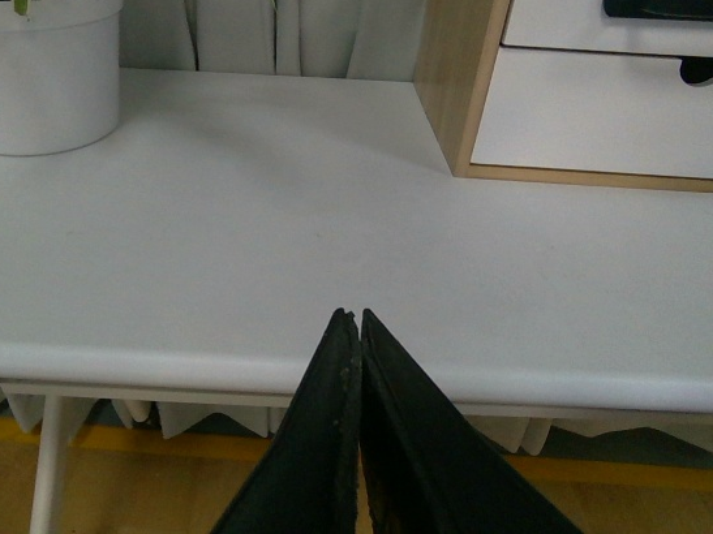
(1) find the forward offset of the drawer @ (x=587, y=111) from the fingertips along the approach axis
Solution: 32.1 cm
(2) If I wanted my jaws lined up with the drawer @ (x=587, y=111), how far would I slide sideways?
Solution: 22.1 cm to the right
